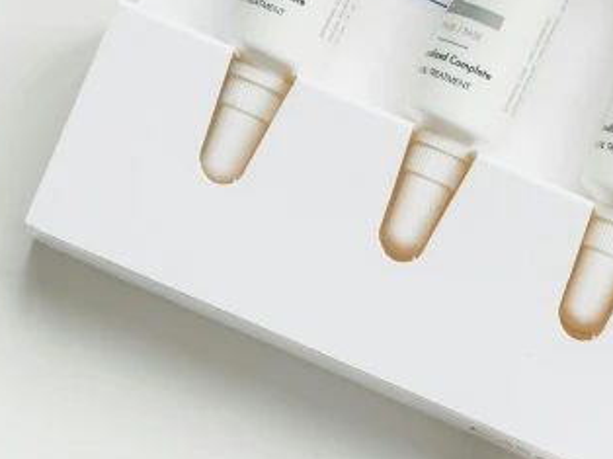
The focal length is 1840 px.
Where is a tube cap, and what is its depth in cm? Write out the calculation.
Position in the image: (420, 194)
Opposite edges: (395, 258), (442, 139)
Size in the image = √((442 − 395)² + (258 − 139)²) = 128 px
Actual size ≈ 2.1 cm
Distance = focal length × actual size / size in the image = 1840 × 2.1 / 128 = 30.2 cm
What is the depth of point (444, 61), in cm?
29.4
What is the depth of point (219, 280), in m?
0.295
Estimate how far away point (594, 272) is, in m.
0.298
